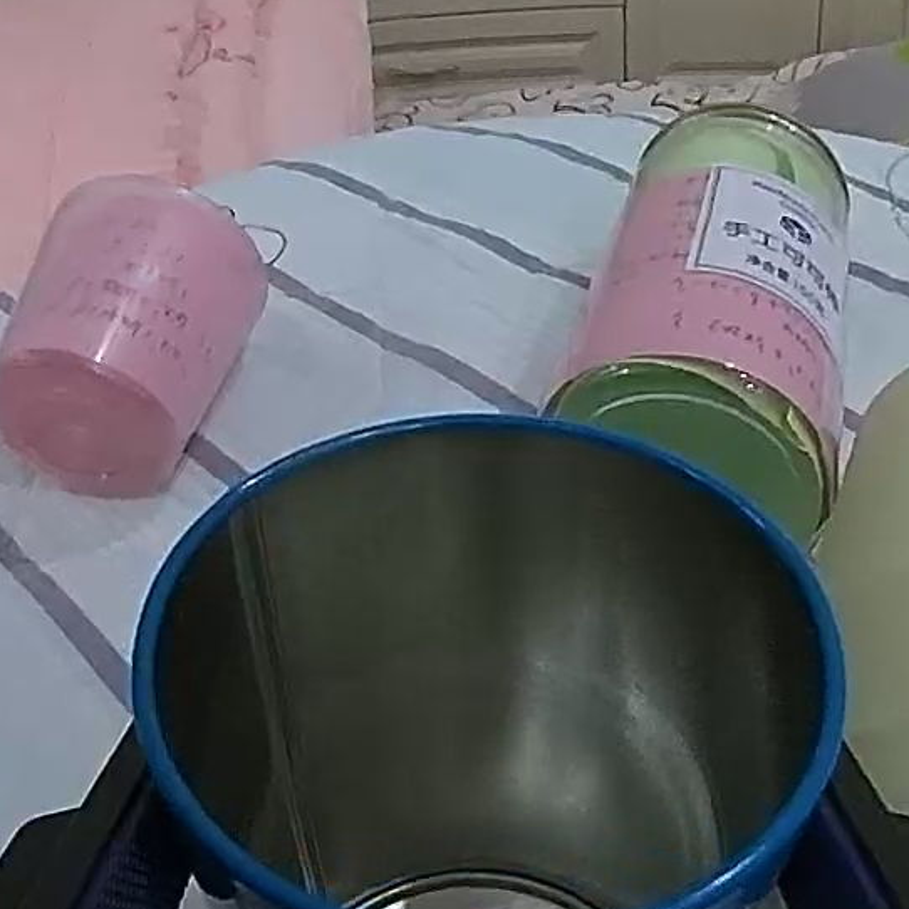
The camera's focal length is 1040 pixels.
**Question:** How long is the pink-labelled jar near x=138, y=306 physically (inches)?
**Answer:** ~3.4 inches

